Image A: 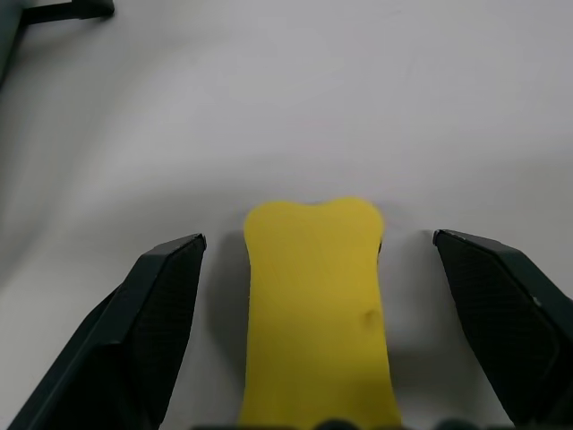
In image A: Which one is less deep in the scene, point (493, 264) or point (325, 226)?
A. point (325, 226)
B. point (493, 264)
B
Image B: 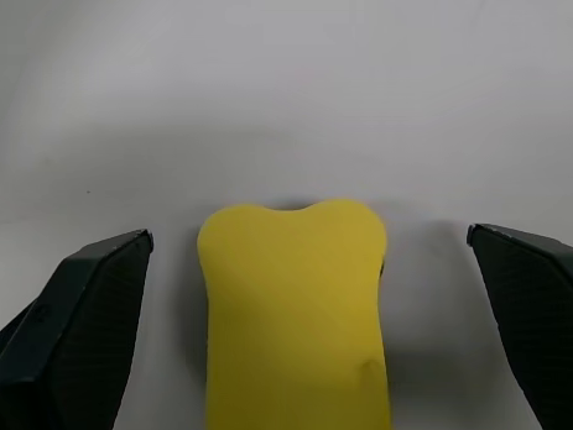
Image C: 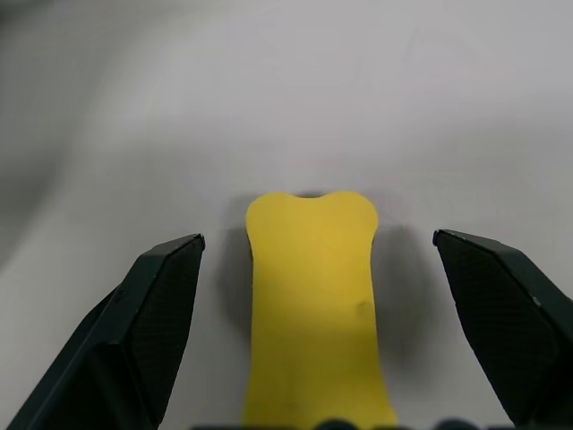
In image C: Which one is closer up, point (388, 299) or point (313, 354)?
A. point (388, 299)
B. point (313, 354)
B
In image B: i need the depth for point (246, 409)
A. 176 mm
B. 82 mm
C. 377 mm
B
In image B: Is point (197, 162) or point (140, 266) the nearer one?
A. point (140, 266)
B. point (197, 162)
A
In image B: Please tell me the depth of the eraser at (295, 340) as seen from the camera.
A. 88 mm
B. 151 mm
A
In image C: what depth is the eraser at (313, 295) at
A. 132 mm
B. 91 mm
B
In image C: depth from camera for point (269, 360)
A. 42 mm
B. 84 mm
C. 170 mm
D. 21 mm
B
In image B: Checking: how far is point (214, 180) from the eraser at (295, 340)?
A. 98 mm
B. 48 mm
B
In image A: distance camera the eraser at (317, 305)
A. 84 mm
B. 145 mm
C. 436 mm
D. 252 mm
A
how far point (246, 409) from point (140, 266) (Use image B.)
30 mm
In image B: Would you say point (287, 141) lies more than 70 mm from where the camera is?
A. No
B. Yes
B
